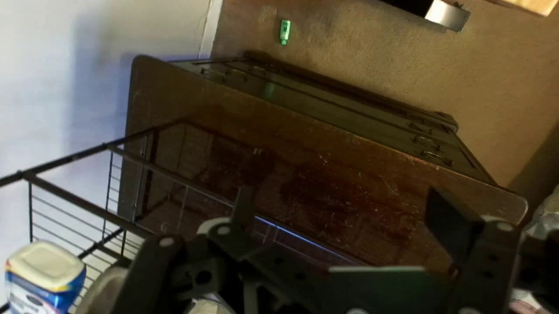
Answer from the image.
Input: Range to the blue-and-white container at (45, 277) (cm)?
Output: About 50.1 centimetres.
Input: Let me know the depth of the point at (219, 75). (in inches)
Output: Somewhere near 32.0 inches.
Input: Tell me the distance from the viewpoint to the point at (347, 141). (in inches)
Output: About 26.5 inches from the camera.
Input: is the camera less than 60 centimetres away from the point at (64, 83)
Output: no
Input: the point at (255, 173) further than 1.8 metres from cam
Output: no
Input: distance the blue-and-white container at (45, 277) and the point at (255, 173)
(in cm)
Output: It comes to 42.9 centimetres.
